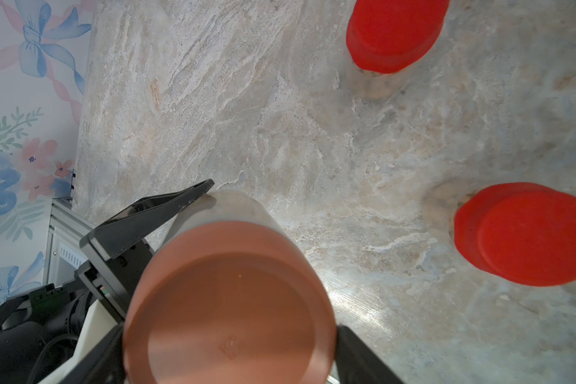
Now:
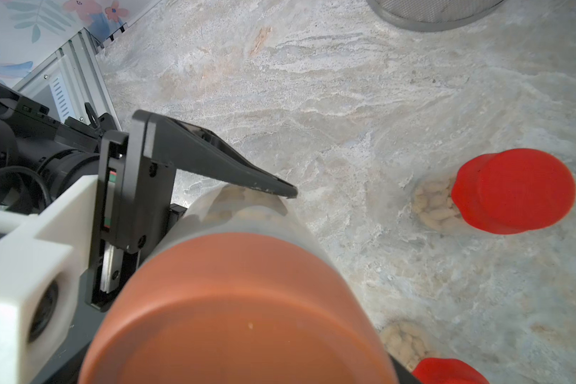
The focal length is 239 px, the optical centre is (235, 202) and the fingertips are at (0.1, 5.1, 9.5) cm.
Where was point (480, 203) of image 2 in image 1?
[377, 53]
